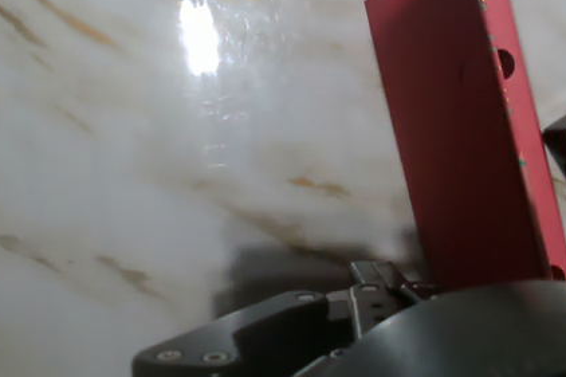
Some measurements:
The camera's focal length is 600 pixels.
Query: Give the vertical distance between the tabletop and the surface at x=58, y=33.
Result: Approximately 0.0cm
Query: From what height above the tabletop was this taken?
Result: Approximately 43.7cm
